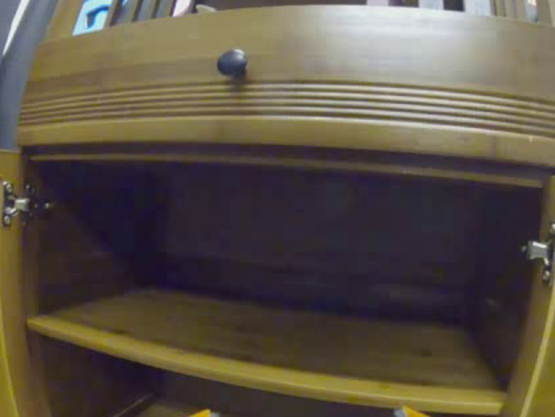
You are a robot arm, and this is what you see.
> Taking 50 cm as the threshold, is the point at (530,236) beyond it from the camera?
no
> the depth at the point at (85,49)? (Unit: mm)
404 mm
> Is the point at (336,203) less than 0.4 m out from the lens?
no
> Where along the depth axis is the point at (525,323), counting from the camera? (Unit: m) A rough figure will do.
0.32 m
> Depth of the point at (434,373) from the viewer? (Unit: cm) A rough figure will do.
38 cm
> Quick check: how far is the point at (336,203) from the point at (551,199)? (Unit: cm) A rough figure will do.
38 cm
